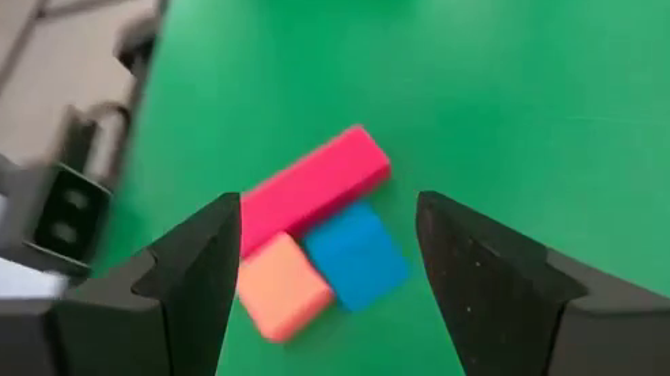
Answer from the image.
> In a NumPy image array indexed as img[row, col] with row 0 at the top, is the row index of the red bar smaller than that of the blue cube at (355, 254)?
Yes.
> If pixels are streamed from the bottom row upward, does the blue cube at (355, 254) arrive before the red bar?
Yes.
